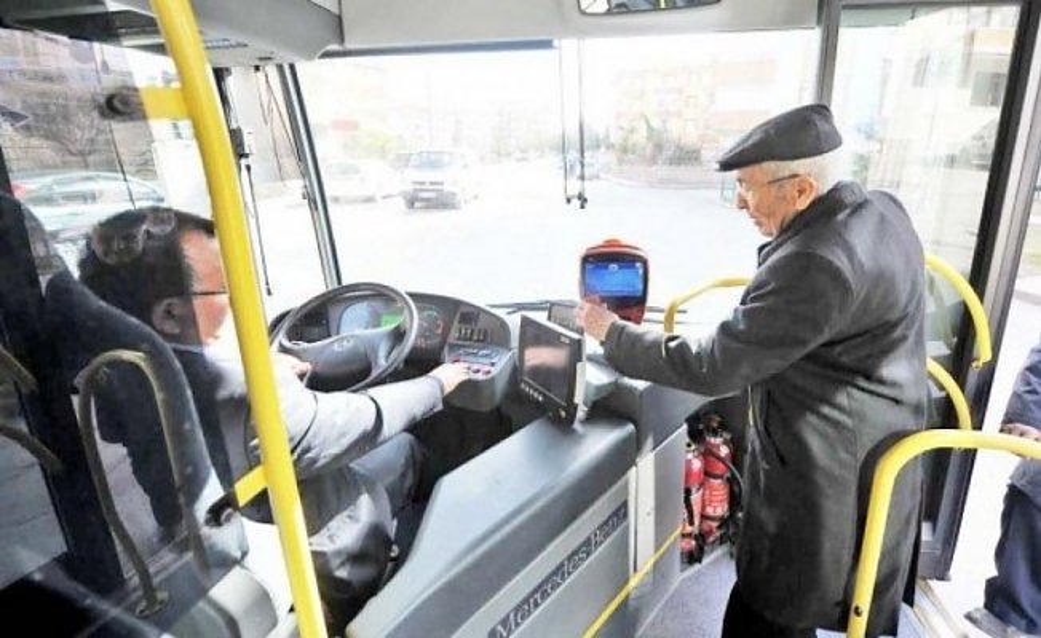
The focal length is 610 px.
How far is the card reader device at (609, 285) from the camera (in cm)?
192.1
